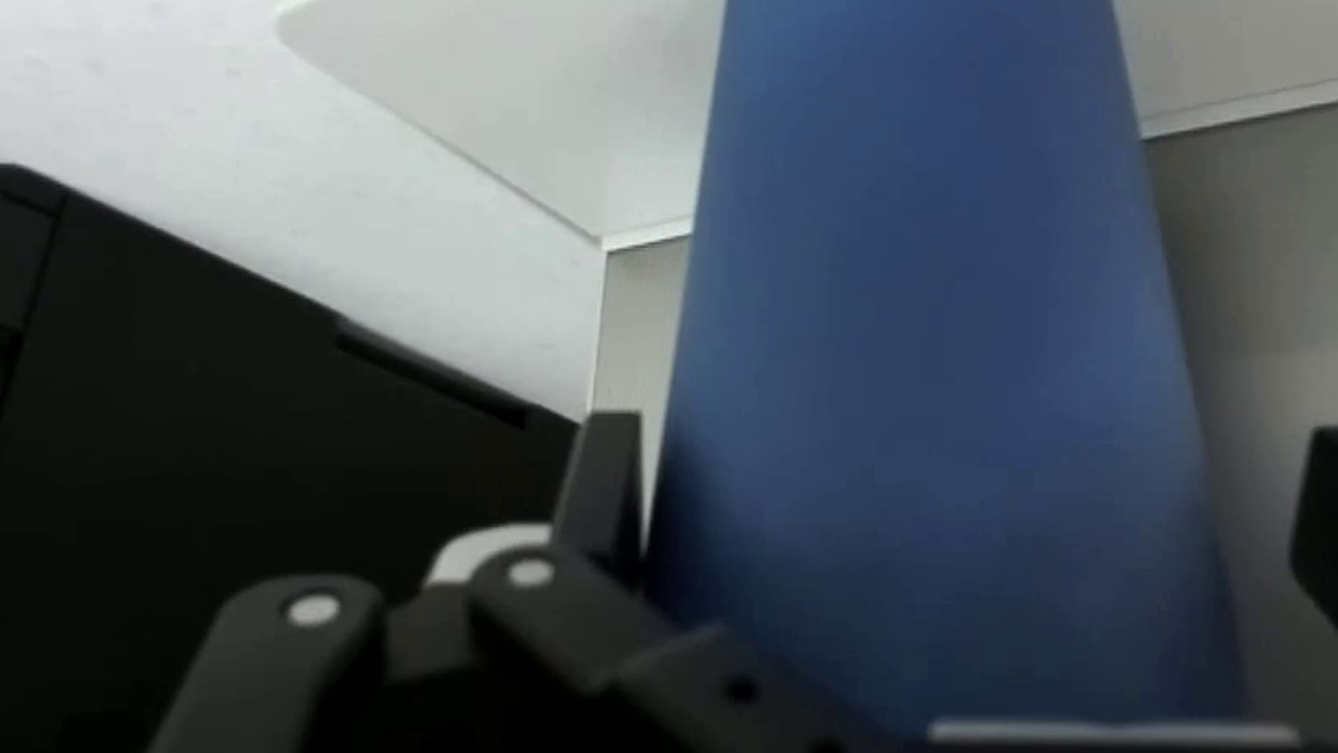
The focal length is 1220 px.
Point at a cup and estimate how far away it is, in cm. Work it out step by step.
Location: (926, 223)
Opposite edges: (682, 320), (1172, 301)
Apparent span = √((1172 − 682)² + (320 − 301)²) = 490 px
Real span ≈ 6.2 cm
Distance = focal length × real span / apparent span = 1220 × 6.2 / 490 = 15.4 cm
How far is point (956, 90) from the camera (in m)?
0.15
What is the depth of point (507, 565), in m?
0.12
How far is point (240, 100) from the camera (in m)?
0.27
